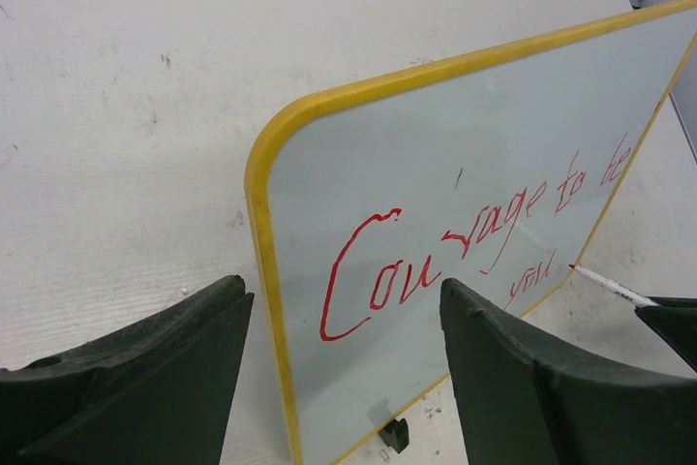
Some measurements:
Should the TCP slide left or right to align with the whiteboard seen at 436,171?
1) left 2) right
2)

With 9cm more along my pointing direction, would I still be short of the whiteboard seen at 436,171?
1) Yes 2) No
2)

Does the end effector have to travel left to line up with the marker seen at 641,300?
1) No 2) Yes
1)

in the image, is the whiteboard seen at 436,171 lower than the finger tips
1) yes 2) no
2)

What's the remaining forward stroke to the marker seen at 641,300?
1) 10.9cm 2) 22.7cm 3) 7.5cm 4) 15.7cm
1)

